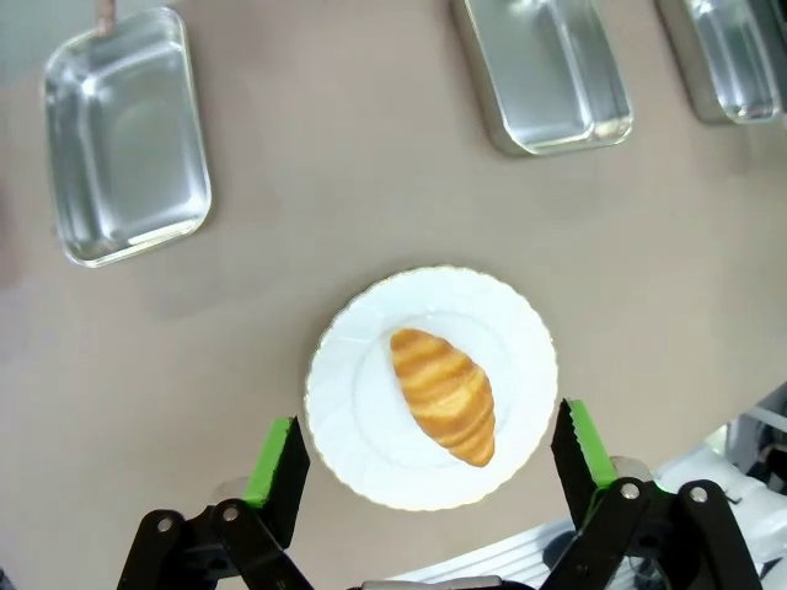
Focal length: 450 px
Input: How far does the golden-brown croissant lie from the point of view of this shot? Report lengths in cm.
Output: 34 centimeters
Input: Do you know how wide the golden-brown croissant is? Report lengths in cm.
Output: 7 centimeters
